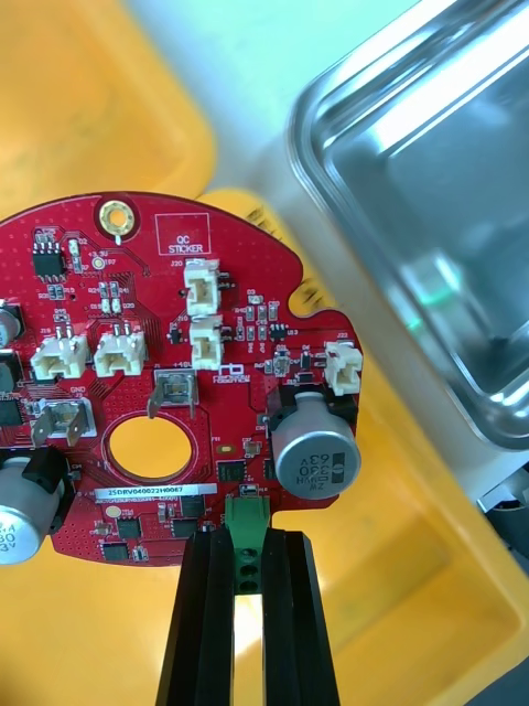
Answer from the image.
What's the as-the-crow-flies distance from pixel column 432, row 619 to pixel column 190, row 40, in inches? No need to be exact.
16 inches
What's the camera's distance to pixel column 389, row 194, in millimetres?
271 millimetres
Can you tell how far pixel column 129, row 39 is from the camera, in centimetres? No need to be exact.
21 centimetres
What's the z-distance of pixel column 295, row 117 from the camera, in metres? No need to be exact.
0.23 metres
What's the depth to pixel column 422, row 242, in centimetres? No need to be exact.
28 centimetres
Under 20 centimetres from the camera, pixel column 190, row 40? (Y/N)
N
